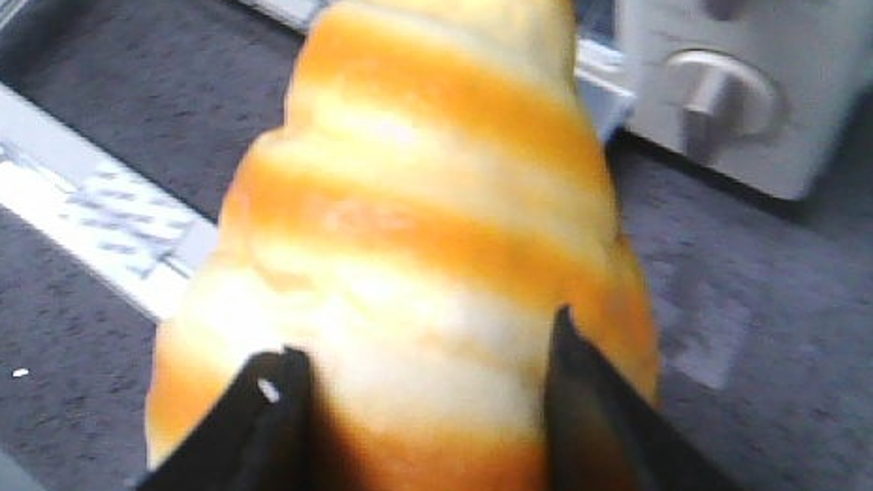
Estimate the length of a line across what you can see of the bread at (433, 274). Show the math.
Actual span ~ 6.9 cm
Edges: (224, 202), (658, 352)
Apparent span = sqrt((658 - 224)**2 + (352 - 202)**2) = 459 px
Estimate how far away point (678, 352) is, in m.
0.331
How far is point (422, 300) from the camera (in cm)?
11.6
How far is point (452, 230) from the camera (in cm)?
12.0
